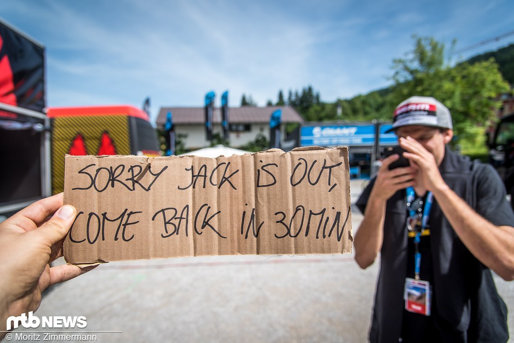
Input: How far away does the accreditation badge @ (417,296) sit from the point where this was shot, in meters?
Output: approx. 1.177 meters
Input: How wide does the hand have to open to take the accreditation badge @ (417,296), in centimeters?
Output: approx. 10.2 centimeters
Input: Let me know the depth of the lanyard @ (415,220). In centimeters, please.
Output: approx. 124.3 centimeters
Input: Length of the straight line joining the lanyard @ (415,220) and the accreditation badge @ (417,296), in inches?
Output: approx. 11.3 inches
